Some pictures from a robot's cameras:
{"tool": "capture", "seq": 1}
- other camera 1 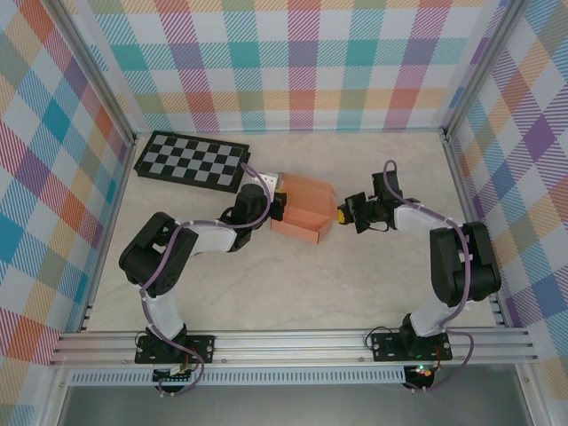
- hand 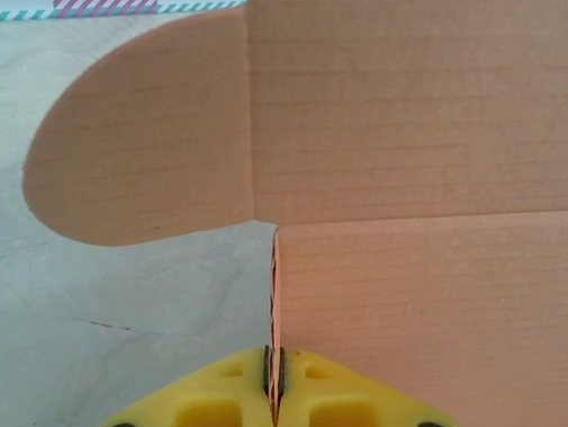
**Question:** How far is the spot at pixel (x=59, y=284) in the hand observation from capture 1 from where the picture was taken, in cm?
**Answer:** ~20cm

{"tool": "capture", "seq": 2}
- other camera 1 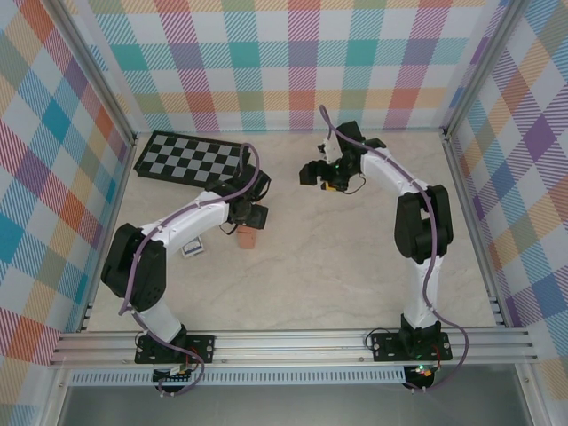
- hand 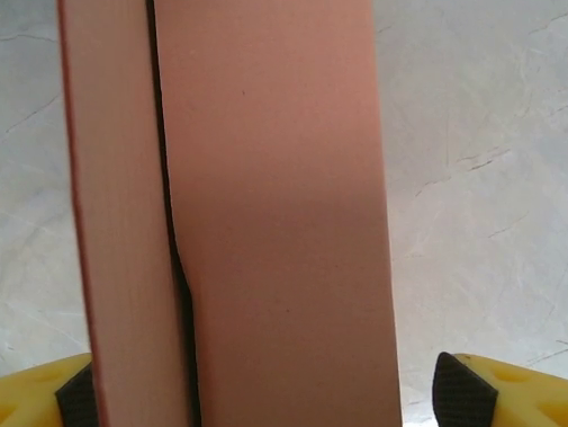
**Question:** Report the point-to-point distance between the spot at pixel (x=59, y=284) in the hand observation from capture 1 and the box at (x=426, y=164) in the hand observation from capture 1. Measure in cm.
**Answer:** ~18cm

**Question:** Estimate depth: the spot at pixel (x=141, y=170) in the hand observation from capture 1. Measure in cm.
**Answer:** ~7cm

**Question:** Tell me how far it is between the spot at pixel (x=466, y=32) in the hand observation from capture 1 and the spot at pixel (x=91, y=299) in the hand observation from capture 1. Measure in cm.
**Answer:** ~18cm

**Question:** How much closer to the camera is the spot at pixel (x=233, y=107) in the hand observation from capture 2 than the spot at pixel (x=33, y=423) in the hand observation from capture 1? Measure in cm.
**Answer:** 8cm

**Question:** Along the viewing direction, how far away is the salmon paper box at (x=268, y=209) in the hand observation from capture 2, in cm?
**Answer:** ~8cm

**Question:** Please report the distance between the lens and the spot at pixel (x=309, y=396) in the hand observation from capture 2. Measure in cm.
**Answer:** ~8cm

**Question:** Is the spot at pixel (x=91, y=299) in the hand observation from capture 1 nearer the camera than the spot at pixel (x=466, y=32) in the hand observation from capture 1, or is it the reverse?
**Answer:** the spot at pixel (x=466, y=32) in the hand observation from capture 1

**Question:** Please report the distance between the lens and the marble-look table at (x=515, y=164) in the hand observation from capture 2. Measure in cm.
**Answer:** ~17cm

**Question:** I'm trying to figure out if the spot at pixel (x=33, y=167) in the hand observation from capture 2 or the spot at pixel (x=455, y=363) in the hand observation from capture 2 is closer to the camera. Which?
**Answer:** the spot at pixel (x=455, y=363) in the hand observation from capture 2

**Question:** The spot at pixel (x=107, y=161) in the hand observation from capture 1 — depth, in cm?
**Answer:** ~7cm

